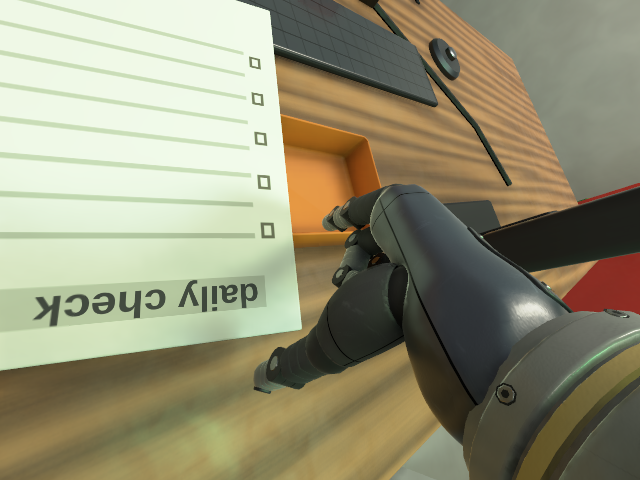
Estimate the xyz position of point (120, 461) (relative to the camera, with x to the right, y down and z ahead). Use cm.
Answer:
(-12.8, 14.2, 18.3)

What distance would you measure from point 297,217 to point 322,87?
0.230m

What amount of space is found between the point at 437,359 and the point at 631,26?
376.8cm

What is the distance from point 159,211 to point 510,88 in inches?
56.65

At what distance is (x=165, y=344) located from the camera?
17.9 cm

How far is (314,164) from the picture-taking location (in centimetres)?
36.3

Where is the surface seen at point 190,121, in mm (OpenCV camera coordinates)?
(-105, -96, 232)

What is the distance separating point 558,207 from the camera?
3.389ft

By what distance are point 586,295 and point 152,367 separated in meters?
2.388

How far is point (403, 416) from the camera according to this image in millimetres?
328

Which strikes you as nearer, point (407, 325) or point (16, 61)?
point (407, 325)

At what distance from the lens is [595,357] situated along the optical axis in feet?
0.171

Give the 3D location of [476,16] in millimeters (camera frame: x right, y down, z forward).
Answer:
(1720, -2457, 3132)

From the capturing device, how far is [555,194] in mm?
1066

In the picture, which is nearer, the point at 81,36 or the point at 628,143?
the point at 81,36

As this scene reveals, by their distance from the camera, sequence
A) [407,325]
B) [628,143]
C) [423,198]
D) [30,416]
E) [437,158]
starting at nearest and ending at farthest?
[407,325]
[423,198]
[30,416]
[437,158]
[628,143]

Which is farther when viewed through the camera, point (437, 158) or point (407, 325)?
point (437, 158)

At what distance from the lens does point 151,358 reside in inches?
8.18

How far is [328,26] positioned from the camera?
46.1 cm

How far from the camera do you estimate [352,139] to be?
361mm

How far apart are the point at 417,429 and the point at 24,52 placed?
497 millimetres

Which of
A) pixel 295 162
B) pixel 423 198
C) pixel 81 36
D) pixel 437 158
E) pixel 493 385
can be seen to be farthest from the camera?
pixel 437 158

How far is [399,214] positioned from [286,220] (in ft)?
0.445
